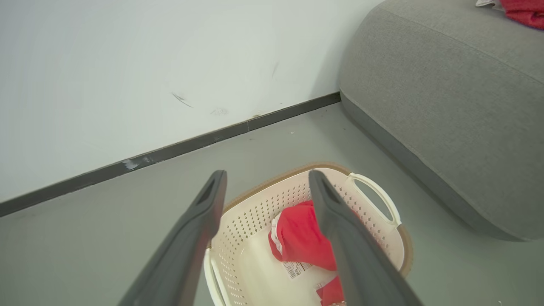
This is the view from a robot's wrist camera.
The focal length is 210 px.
From the lens, the surface at [389, 45] is about 42.9 cm away.
The direct distance between the surface at [192, 72] and the surface at [389, 45] works out to 42.8 cm.
The range from the camera to the surface at [192, 72] is 46.8 cm.
The distance between the camera and the surface at [354, 18] comes out to 53.6 cm.
